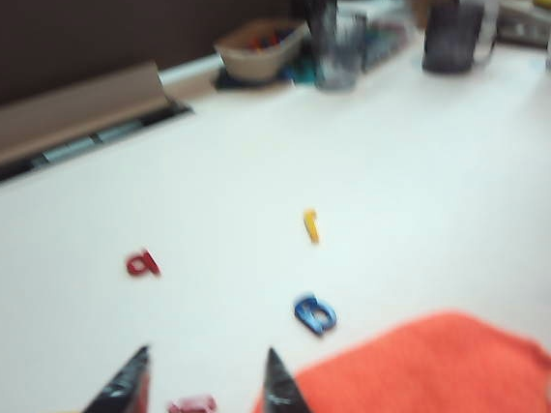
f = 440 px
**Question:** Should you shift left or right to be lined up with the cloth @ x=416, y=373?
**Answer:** right

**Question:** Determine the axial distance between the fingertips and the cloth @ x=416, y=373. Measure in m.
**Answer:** 0.108

